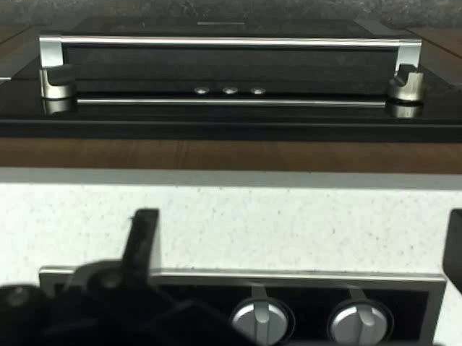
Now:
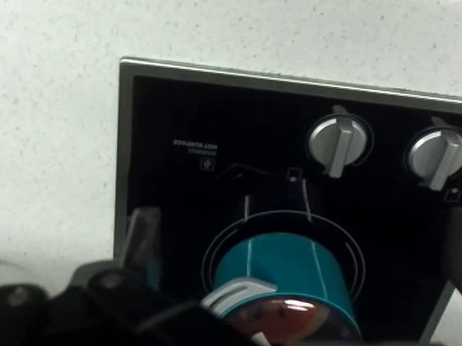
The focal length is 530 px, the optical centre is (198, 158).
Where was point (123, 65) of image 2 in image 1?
[42, 275]
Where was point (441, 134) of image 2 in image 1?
[356, 310]
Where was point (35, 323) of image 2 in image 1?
on the gripper
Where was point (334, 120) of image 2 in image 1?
[251, 306]
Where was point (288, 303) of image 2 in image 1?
out of view
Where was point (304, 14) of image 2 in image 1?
[205, 215]
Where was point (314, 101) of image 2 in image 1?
[230, 289]
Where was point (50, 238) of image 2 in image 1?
out of view
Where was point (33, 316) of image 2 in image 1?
on the gripper
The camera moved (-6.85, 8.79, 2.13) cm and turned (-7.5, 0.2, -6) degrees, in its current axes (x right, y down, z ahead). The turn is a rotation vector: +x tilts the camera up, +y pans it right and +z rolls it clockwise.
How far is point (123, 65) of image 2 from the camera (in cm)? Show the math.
Match in image 1: (42, 275)
Lens distortion: small
With the camera's turn undone = (42, 275) rotated by (7.5, -0.2, 6) degrees = (35, 187)
Parallax in y = 187 - 65 = 122 px
Pixels from centre = 187 - 158 = 29 px
Depth = (focal length * move down - pixels from centre * move ahead) / parallax = (530 * 8.79 - 29 * 2.13) / 122 = (4658.7 - 61.77) / 122 = 4596.93 / 122 = 37.7 cm
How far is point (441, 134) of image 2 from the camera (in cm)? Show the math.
Match in image 1: (356, 310)
Lens distortion: small
With the camera's turn undone = (356, 310) rotated by (7.5, -0.2, 6) degrees = (337, 252)
Parallax in y = 252 - 134 = 118 px
Pixels from centre = 252 - 158 = 94 px
Depth = (focal length * move down - pixels from centre * move ahead) / parallax = (530 * 8.79 - 94 * 2.13) / 118 = (4658.7 - 200.22) / 118 = 4458.48 / 118 = 37.8 cm
